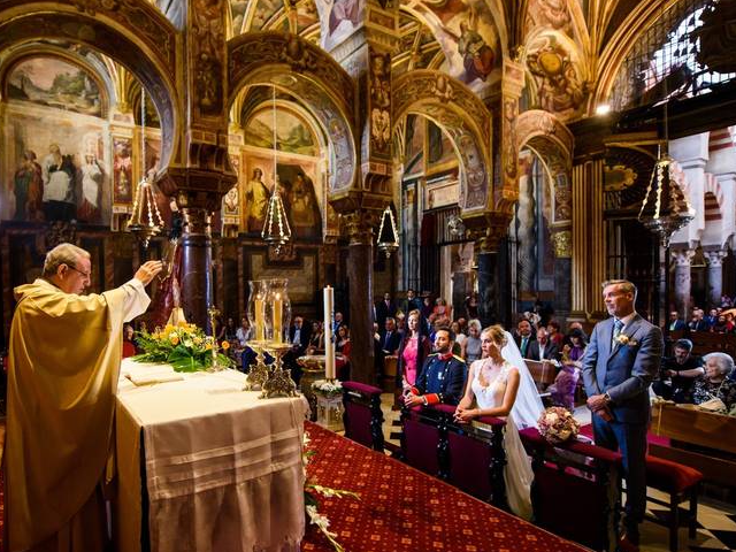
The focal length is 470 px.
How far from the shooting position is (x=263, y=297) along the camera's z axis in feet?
8.87

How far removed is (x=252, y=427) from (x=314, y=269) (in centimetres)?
1479

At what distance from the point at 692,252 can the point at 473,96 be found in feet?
39.3

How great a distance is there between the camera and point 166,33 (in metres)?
6.82

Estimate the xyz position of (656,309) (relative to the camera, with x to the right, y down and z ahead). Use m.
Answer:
(7.58, 0.96, 13.42)

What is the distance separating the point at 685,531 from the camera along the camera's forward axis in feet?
14.9

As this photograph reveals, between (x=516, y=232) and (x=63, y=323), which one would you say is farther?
(x=516, y=232)

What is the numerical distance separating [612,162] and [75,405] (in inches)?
568

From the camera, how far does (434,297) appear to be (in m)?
19.0

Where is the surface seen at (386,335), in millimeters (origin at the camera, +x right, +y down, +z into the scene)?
(416, 1498, 11700)

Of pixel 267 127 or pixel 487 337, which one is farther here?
pixel 267 127

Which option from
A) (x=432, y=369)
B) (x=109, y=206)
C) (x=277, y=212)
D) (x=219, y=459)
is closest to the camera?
(x=219, y=459)

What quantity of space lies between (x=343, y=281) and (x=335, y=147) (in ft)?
28.4

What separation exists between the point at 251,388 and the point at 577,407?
27.6 feet

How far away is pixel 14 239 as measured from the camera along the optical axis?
11559 millimetres

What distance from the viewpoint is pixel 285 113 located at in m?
16.8

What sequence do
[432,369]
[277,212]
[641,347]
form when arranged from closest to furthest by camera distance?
[641,347] < [432,369] < [277,212]

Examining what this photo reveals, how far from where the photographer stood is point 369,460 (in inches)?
199

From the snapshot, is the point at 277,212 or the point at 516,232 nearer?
the point at 277,212

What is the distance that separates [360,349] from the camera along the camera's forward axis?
350 inches

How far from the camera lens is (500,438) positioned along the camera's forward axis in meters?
4.14

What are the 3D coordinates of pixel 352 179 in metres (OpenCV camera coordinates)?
(-0.33, -1.73, 8.66)

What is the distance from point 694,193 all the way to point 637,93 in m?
5.18
